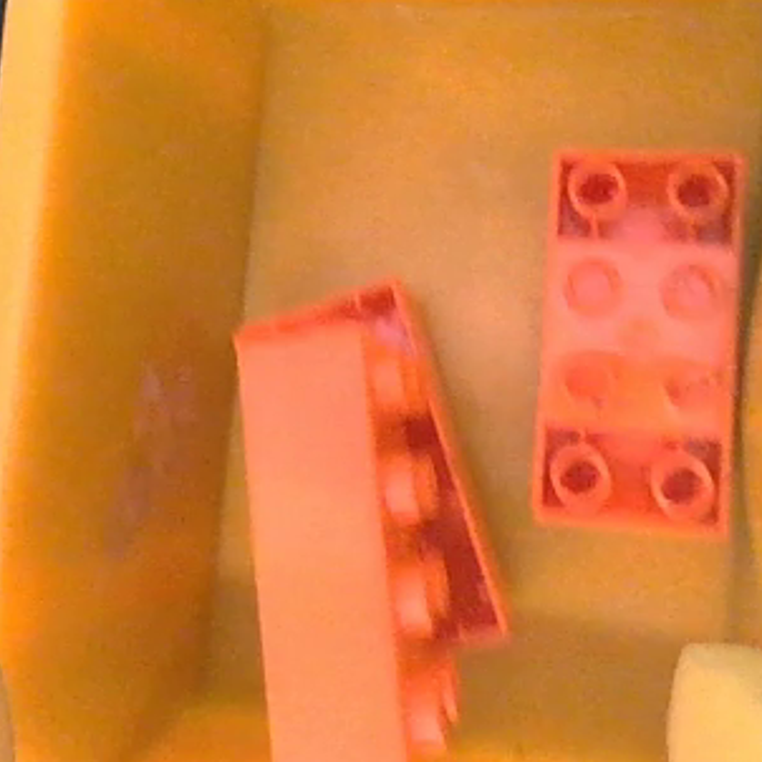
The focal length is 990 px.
Q: If this photo were printed on thin paper and viewed from the front, which side would the orange lego at pixel 642,268 be on, right or left?
A: right
Q: Scanning sideways across the image, starting from which edge, right or left, would the orange lego at pixel 642,268 turn up sooner?
A: right
